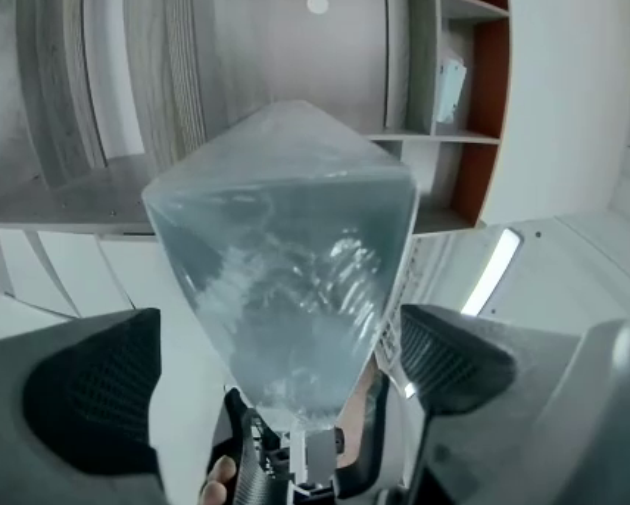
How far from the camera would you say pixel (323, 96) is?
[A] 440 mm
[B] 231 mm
A
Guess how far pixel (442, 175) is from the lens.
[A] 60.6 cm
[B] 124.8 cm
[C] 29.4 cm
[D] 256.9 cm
A
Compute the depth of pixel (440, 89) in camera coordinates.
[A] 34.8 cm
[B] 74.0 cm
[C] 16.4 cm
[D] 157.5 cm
A
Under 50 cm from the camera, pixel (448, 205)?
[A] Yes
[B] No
B
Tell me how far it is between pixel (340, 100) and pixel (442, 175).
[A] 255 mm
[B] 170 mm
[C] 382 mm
C
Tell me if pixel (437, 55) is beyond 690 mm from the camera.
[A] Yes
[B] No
B
